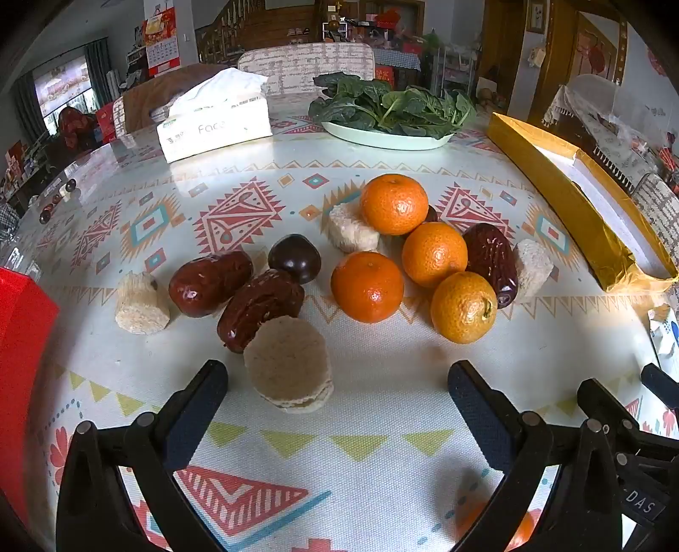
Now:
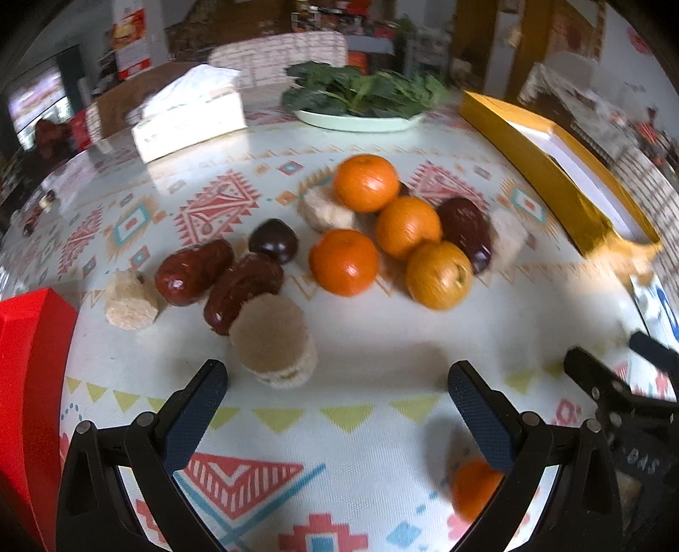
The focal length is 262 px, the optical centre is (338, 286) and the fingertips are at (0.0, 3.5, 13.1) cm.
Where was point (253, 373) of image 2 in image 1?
[266, 398]
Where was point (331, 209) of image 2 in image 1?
[356, 229]
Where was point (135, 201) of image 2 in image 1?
[154, 201]
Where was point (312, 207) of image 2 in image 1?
[337, 225]
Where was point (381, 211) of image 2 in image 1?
[408, 235]
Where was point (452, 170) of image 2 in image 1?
[479, 194]
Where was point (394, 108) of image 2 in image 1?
[423, 126]
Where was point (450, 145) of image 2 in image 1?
[477, 167]
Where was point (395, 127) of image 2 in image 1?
[423, 146]
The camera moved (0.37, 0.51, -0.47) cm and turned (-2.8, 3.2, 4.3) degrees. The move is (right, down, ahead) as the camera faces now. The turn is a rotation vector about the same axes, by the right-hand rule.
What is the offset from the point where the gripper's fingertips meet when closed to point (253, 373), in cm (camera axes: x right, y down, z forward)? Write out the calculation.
In image 1: (266, 398)
Lens distortion: too large to triangulate
Depth by eye ≈ 8.6 cm
Right of the camera ≈ -3.0 cm
Down from the camera ≈ 3.1 cm
From the fingertips = (right, down, depth) − fingertips = (-3.0, 3.1, 8.6) − (0.0, 3.5, 13.1) = (-3.0, -0.4, -4.5) cm
Is that point where the fingertips would close? maybe
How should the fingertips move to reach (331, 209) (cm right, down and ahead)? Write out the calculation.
In image 1: (356, 229)
Lens distortion: small
With the camera's turn undone = (356, 229) rotated by (2.8, -3.2, -4.3) degrees = (337, 215)
Parallax in x = 337 − 331 = 6 px, too small to triangulate
Depth by eye ≈ 15.0 cm
Right of the camera = (x − centre x) × depth / focal length = (331 − 338) × 15.0 / 262 = -0.4 cm
Down from the camera = (y − centre y) × depth / focal length = (209 − 286) × 15.0 / 262 = -4.4 cm
From the fingertips = (right, down, depth) − fingertips = (-0.4, -4.4, 15.0) − (0.0, 3.5, 13.1) = (-0.4, -7.9, 1.9) cm
Is that point where the fingertips would close? no
